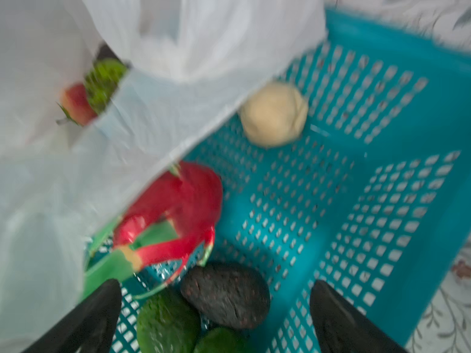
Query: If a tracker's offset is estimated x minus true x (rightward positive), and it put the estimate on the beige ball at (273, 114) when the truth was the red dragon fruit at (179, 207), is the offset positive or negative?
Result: Positive.
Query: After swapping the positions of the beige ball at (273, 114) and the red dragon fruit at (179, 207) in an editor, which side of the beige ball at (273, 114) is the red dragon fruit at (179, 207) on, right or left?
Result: Right.
